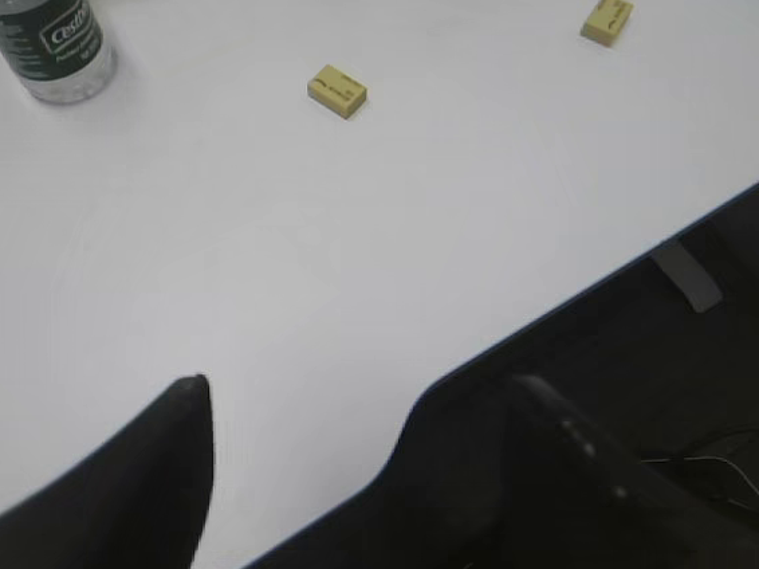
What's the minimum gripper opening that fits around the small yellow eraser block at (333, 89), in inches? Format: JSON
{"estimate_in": 0.9}

